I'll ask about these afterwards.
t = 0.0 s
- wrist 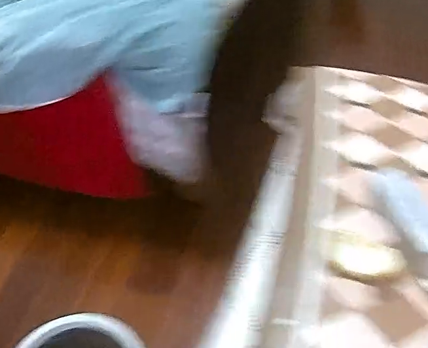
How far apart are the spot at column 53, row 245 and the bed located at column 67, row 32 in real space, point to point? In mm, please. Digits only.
617

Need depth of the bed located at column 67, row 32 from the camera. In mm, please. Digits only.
669

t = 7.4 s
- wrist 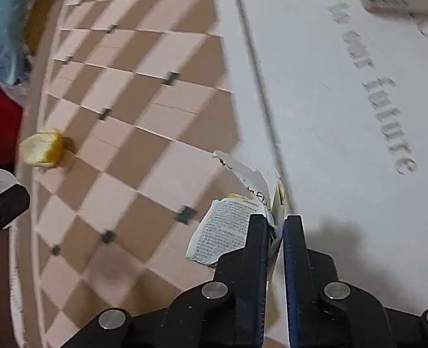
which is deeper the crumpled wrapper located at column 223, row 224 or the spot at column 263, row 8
spot at column 263, row 8

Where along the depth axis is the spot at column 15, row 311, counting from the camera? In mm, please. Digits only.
328

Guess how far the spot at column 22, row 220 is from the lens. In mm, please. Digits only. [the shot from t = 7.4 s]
352

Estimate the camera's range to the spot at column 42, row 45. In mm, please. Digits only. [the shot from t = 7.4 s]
458

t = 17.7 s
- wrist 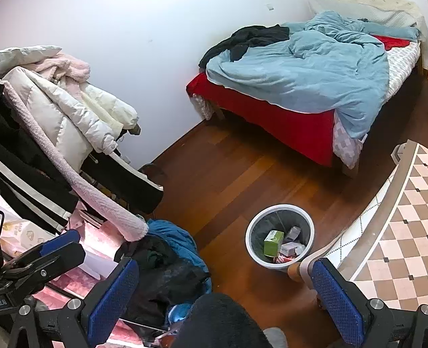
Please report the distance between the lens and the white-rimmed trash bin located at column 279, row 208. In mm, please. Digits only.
755

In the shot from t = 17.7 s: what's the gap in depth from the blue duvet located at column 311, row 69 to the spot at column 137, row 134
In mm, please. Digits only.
615

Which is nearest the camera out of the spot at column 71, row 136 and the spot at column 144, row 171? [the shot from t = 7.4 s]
spot at column 144, row 171

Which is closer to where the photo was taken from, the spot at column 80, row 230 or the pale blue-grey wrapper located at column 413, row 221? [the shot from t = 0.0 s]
pale blue-grey wrapper located at column 413, row 221

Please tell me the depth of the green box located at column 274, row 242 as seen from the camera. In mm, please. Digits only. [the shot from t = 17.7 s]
747

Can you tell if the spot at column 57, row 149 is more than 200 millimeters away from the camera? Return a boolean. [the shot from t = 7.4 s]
True

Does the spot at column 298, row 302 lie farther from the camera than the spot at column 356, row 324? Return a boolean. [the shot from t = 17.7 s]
True

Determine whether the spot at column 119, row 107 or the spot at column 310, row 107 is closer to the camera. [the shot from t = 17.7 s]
spot at column 310, row 107

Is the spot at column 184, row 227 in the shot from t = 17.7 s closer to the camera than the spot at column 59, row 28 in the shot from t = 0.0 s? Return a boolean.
False

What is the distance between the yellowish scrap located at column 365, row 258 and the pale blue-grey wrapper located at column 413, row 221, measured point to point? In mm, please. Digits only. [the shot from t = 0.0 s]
61

